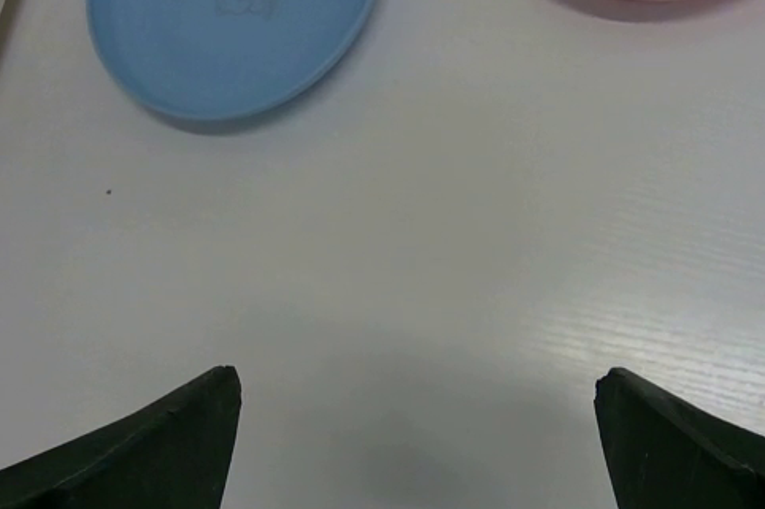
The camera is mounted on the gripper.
Relative to the gripper, the blue plate at pixel x=227, y=3 is on the left.
The blue plate at pixel x=227, y=3 lies at roughly 40.3 cm from the camera.
